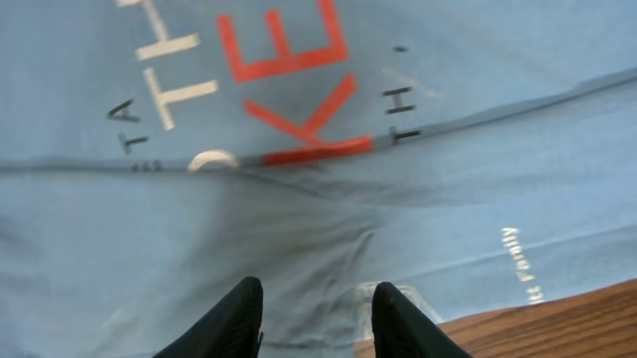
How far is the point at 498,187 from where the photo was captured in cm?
17.1

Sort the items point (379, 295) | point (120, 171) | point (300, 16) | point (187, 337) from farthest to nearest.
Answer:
point (120, 171)
point (300, 16)
point (379, 295)
point (187, 337)

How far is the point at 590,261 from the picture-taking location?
180 mm

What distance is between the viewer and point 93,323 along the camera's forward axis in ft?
0.646

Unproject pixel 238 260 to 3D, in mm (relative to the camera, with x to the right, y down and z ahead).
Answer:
(-47, 46, 184)

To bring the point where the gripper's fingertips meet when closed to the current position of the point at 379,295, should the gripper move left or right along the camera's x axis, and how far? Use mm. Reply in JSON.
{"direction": "right", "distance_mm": 17}

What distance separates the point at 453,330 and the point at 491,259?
5.0 cm

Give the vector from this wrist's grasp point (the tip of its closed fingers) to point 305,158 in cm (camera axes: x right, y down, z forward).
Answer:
(-0.7, -4.5, 7.4)

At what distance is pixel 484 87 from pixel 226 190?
0.466ft

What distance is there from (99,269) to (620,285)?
30.2cm

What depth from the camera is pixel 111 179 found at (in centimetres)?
17.4

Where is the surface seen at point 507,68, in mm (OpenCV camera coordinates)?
(91, -55, 157)

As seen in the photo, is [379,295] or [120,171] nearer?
[379,295]

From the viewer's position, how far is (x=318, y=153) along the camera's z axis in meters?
0.169

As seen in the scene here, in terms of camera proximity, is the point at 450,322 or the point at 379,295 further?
the point at 450,322

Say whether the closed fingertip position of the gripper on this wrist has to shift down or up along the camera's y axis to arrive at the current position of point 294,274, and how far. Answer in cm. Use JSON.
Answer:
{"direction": "down", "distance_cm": 2.1}

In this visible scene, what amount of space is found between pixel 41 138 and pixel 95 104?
1.43 inches

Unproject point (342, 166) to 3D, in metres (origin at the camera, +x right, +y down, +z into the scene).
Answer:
(0.012, -0.007, 0.170)

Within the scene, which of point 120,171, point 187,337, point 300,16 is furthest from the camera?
point 120,171

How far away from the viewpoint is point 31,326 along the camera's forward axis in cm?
19.8

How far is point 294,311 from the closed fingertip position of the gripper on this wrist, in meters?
0.107

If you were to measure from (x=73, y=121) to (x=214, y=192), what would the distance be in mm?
81

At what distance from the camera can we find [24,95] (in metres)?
0.164

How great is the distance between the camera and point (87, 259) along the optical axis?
18.6 cm

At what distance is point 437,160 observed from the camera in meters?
0.168

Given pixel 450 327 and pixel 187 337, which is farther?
pixel 450 327

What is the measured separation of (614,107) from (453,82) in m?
0.083
